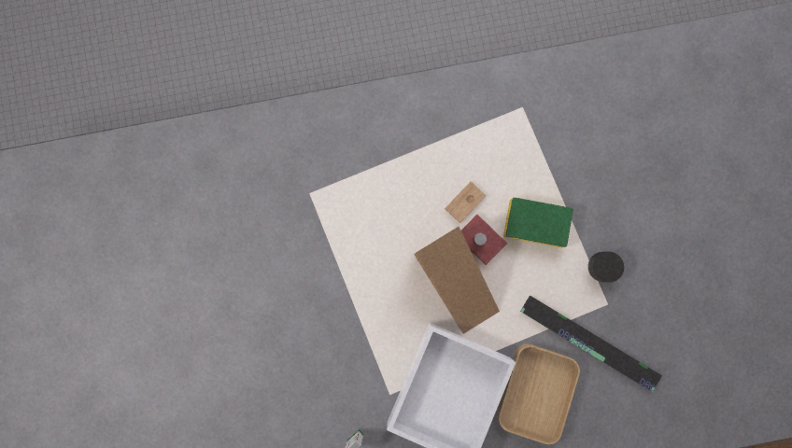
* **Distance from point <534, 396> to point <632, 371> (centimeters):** 16.5 cm
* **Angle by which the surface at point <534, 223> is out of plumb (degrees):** 90 deg
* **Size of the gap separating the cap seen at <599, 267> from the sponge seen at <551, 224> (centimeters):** 5.0 cm
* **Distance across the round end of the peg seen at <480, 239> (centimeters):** 1.9 cm
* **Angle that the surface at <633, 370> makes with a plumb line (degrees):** 90 deg
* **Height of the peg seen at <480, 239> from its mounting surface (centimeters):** 2.2 cm
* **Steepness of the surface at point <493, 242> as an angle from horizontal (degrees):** 0 deg
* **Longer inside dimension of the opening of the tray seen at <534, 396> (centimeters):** 13.7 cm
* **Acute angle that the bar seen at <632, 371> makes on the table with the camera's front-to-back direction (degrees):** 54 deg
